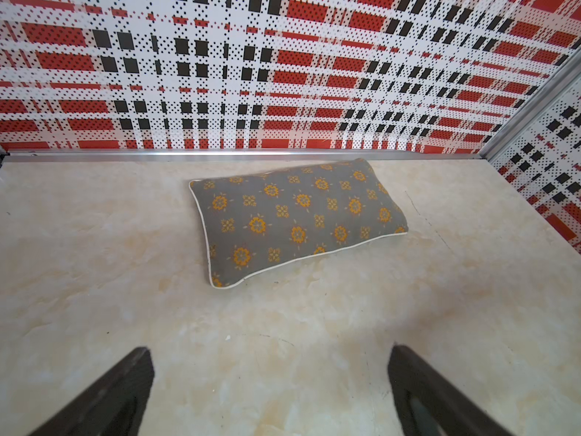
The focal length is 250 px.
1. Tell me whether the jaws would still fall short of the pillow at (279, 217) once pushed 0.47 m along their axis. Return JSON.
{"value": false}
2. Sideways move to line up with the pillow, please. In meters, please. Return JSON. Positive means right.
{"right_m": 0.014}
